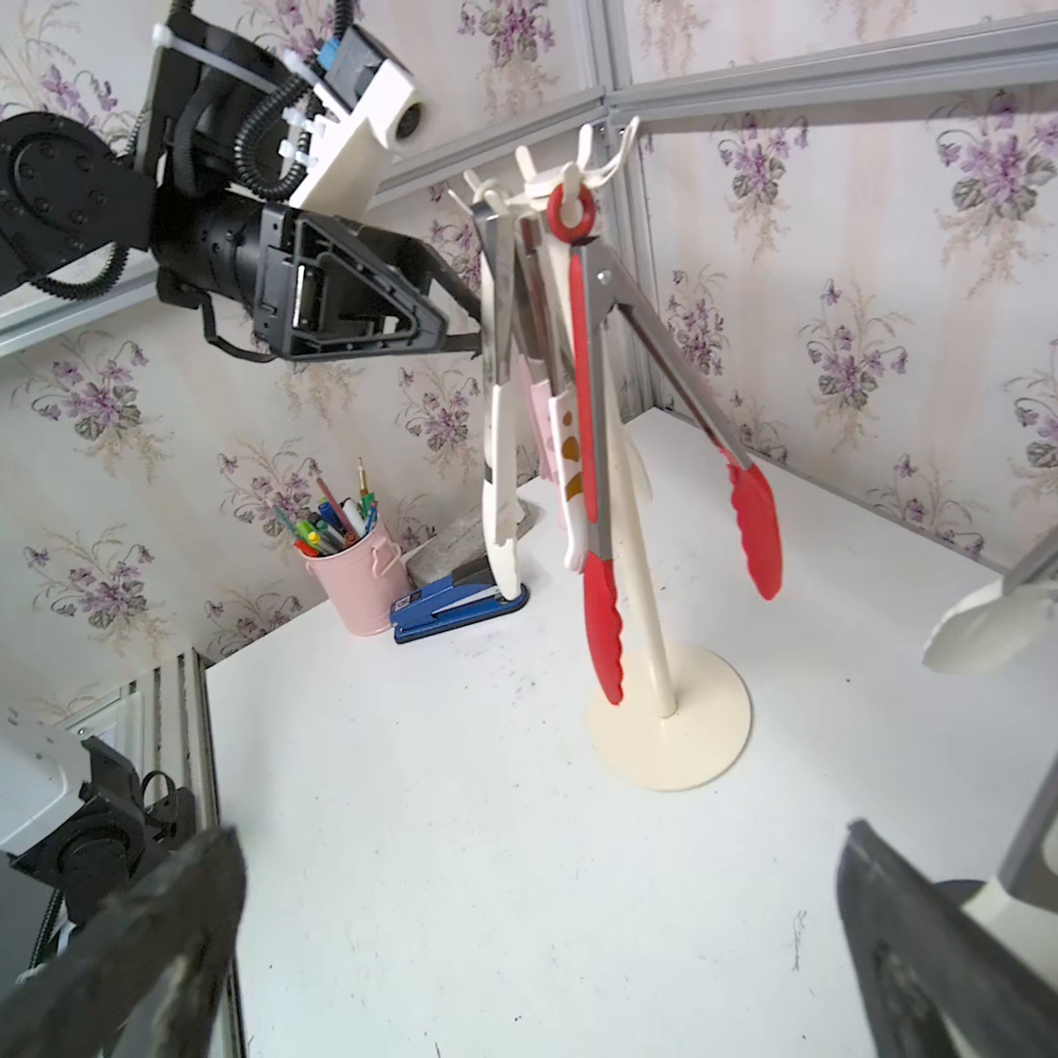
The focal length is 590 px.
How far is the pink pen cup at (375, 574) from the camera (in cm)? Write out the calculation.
Actual size ≈ 8.9 cm
Endpoints: (332, 603), (402, 557)
Size in the image = sqrt((402 - 332)^2 + (603 - 557)^2) = 84 px
Distance = focal length * actual size / size in the image = 590 * 8.9 / 84 = 62.5 cm
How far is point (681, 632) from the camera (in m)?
0.585
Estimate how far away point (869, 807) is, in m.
0.428
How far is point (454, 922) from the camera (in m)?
0.438
